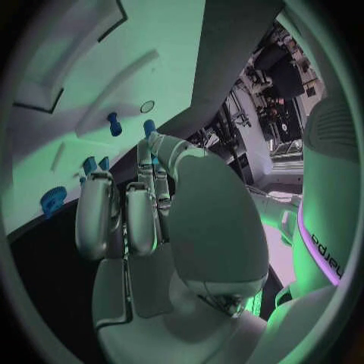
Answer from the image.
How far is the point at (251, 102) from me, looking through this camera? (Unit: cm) ~194.4 cm
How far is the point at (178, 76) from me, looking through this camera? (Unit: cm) ~10.9 cm
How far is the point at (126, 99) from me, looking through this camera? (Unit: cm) ~9.0 cm
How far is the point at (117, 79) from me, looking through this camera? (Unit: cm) ~6.4 cm
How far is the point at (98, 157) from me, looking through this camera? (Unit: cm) ~14.4 cm
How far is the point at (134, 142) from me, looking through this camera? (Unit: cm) ~20.8 cm
